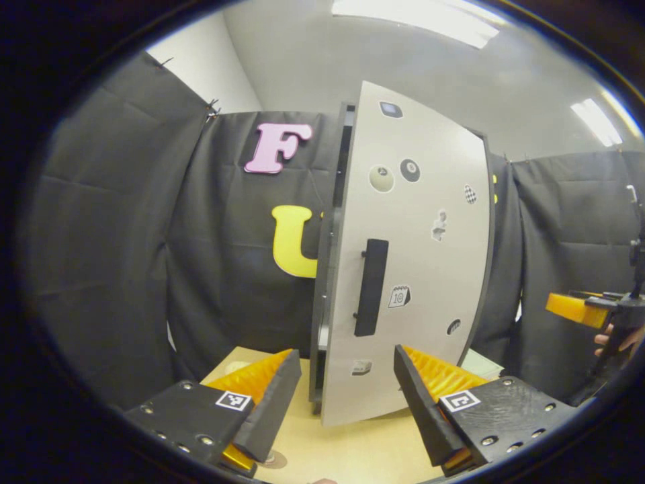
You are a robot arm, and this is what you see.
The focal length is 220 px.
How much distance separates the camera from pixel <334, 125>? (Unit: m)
About 0.965 m

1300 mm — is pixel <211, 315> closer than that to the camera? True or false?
True

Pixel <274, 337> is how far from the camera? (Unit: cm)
About 84.2 cm

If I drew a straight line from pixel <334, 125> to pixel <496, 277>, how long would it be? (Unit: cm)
About 120.2 cm

